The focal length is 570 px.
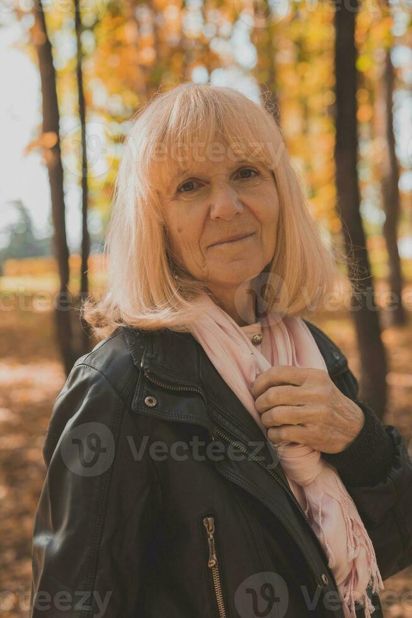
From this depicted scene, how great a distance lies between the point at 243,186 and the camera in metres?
1.72

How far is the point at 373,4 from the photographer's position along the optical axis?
4.61 metres

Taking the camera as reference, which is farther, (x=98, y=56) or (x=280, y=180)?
(x=98, y=56)

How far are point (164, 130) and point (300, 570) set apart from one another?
4.18 ft

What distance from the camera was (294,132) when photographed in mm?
15812

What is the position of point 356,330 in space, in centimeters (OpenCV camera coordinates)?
(127, 18, 475)

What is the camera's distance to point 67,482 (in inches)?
55.6

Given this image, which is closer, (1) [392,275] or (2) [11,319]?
(1) [392,275]

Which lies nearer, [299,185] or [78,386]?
[78,386]

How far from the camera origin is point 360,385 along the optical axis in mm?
5121

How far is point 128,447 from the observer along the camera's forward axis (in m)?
1.40

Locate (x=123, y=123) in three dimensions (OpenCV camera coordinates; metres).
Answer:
(-0.71, -1.59, 4.86)

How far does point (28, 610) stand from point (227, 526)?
2.95 meters

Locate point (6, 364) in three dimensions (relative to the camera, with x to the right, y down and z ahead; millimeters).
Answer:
(-3739, 1045, 10602)

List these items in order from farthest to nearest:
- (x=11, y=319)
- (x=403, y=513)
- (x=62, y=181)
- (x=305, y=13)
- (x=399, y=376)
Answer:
(x=11, y=319) > (x=399, y=376) > (x=305, y=13) > (x=62, y=181) > (x=403, y=513)

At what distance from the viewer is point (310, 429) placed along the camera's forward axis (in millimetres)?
1591

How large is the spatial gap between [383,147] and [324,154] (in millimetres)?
1279

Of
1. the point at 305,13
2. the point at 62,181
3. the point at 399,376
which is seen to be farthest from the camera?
the point at 399,376

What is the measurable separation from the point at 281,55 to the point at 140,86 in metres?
4.80

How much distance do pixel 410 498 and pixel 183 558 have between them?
801 millimetres

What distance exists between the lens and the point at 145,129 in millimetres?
1694

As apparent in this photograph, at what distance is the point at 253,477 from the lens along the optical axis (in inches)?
56.7

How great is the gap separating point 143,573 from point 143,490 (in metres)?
0.23
